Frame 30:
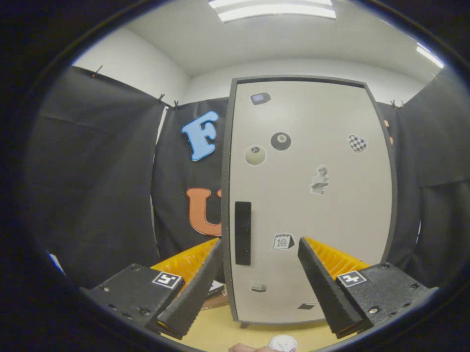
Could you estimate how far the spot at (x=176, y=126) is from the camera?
103.1 centimeters

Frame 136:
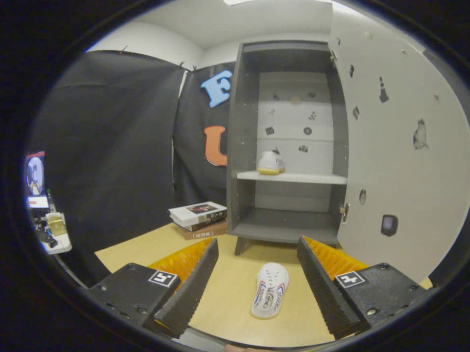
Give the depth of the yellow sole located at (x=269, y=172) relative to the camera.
44.8 centimeters

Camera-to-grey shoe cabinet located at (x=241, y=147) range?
54.0 centimeters

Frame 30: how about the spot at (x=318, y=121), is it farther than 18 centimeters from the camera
yep

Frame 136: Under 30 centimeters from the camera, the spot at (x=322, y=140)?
nope

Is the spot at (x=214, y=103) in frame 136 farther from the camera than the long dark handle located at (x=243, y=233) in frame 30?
yep

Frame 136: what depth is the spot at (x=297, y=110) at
62.5 centimeters

